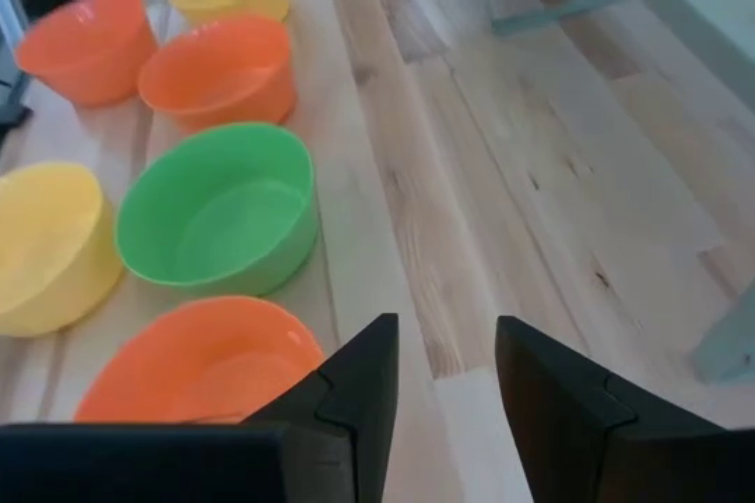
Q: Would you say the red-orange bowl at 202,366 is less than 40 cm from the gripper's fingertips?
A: Yes.
